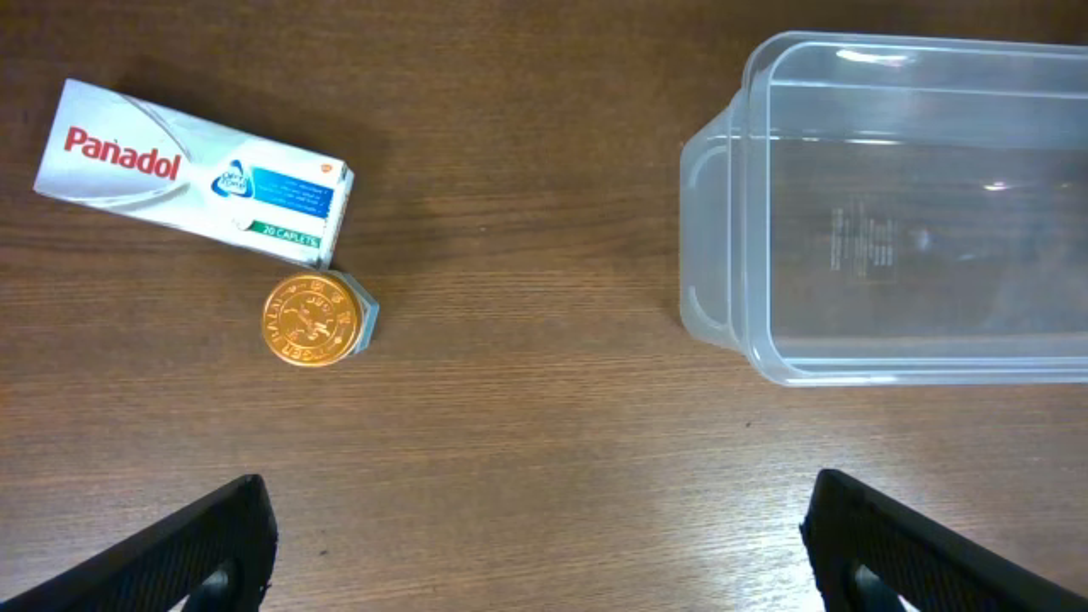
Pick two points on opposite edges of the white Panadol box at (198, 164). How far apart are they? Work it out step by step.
Physical span: about 4.8 cm
Edge pixels: (180, 228), (210, 124)
Apparent span = sqrt((210 - 180)^2 + (228 - 124)^2) = 108 px
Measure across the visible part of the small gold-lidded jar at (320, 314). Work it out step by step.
Physical span: about 3.9 cm
Edge pixels: (320, 272), (320, 366)
Apparent span = 366 - 272 = 94 px
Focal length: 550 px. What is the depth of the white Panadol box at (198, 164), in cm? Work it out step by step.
Depth = focal length * physical span / apparent span = 550 * 4.8 / 108 = 24.4 cm
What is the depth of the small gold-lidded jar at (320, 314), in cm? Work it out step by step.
Depth = focal length * physical span / apparent span = 550 * 3.9 / 94 = 22.8 cm
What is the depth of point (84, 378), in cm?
26.2
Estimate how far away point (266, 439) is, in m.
0.274
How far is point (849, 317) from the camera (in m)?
0.315
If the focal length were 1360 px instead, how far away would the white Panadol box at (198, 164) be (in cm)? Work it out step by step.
Depth = focal length * physical span / apparent span = 1360 * 4.8 / 108 = 60.4 cm
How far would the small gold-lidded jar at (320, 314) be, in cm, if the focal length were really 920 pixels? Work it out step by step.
Depth = focal length * physical span / apparent span = 920 * 3.9 / 94 = 38.2 cm
